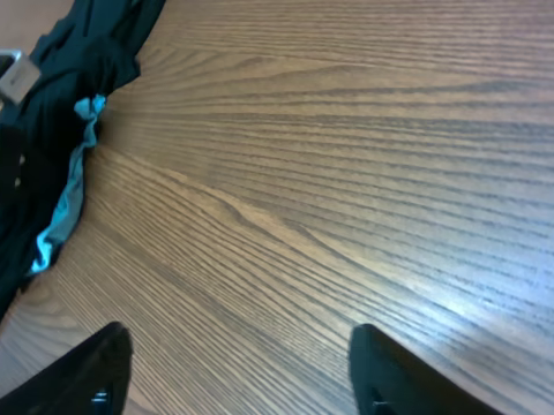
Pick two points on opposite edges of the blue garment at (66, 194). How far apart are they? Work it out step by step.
Real size ~ 19.3 cm
Opposite edges: (46, 267), (95, 97)
Size in the image = sqrt((95 - 46)**2 + (267 - 97)**2) = 177 px
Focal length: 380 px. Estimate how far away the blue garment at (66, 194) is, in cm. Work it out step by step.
Distance from the camera = focal length * real size / size in the image = 380 * 19.3 / 177 = 41.4 cm
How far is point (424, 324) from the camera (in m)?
0.19
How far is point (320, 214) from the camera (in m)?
0.24
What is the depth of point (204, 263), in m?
0.28
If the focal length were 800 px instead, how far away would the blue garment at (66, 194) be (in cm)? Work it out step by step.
Distance from the camera = focal length * real size / size in the image = 800 * 19.3 / 177 = 87.2 cm
